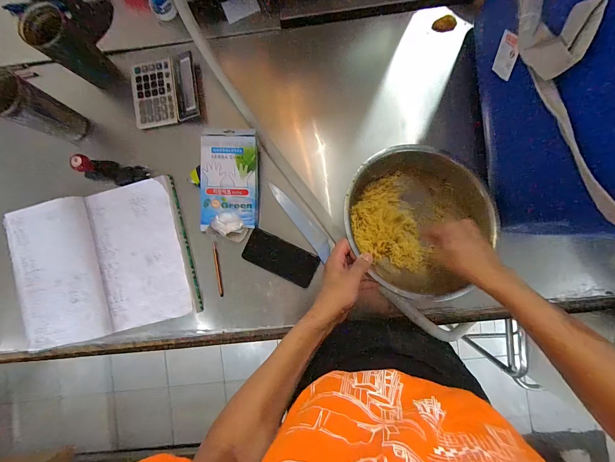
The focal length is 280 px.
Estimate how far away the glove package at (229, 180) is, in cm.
60.6
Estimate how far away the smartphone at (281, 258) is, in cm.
62.5
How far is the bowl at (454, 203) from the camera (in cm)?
54.8
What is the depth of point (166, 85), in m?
0.635
